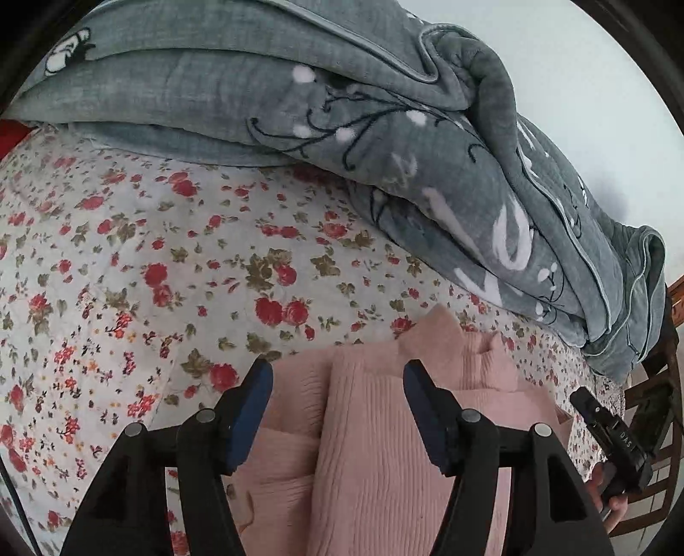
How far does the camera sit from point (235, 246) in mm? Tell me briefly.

It's about 200 mm away.

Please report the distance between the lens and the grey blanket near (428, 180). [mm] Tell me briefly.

Somewhere near 201 mm.

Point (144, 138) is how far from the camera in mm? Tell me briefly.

183 mm, roughly.

